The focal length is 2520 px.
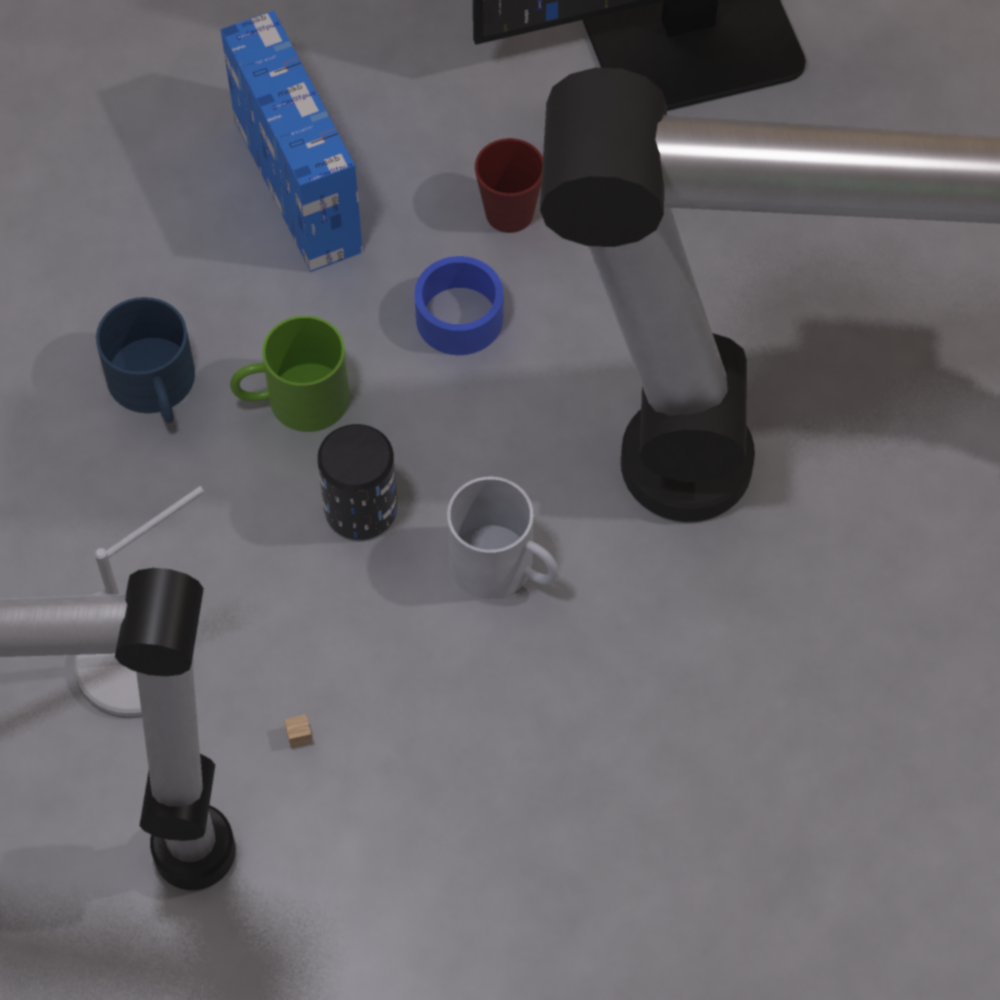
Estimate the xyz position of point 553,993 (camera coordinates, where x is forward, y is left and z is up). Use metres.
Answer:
(2.292, -0.049, -0.448)

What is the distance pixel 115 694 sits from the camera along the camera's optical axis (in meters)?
2.419

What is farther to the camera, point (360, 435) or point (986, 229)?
point (986, 229)

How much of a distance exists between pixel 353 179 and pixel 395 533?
36.4 centimetres

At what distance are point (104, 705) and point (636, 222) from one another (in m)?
0.728

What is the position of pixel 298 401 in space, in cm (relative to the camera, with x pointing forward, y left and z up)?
(252.1, 20.1, 9.8)

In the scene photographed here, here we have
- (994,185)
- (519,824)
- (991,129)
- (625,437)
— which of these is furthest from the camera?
(991,129)

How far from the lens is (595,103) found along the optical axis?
6.795 feet

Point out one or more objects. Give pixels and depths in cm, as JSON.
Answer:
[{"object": "block", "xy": [298, 731], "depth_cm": 239.3}, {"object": "cup", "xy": [509, 183], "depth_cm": 269.8}]

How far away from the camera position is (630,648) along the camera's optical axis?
245.7cm

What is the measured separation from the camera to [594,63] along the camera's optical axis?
9.182 feet

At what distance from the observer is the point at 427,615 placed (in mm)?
2475

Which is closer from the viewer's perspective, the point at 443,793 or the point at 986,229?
the point at 443,793

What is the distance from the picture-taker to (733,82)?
2773mm

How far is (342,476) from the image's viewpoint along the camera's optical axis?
2423 mm

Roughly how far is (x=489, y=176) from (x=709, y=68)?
0.297 m

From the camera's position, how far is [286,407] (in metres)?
2.540

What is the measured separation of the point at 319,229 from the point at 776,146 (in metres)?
0.647
